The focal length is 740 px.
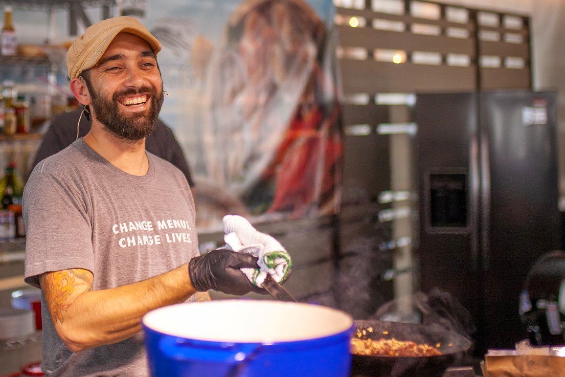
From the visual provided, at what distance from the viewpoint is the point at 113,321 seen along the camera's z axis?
140 cm

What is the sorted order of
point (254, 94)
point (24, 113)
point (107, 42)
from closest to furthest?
point (107, 42) < point (24, 113) < point (254, 94)

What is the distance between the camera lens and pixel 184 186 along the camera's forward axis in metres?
1.89

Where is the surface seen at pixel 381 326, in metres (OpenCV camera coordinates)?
(0.20, 0.28, 1.53)

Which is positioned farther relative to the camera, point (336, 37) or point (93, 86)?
point (336, 37)

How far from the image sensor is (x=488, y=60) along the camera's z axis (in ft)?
22.4

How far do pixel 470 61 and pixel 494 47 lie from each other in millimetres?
227

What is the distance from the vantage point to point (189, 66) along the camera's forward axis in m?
4.38

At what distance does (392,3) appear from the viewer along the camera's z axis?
636 cm

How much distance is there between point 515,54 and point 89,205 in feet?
18.8

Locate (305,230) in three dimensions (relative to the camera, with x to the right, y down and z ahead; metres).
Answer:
(0.16, 0.30, 5.26)

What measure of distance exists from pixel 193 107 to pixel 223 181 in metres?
0.51

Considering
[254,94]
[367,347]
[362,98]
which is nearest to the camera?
[367,347]

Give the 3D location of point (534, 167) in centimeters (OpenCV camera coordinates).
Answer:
(178, -15, 542)

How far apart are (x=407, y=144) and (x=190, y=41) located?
246 cm

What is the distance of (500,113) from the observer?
5.41 m

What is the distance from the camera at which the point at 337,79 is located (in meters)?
5.47

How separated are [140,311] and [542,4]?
604 centimetres

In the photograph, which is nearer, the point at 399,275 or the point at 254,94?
the point at 254,94

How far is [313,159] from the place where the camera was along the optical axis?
5.27 m

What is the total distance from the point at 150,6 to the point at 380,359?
3.37 metres

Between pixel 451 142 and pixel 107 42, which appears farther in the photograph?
pixel 451 142

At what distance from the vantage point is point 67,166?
64.2 inches
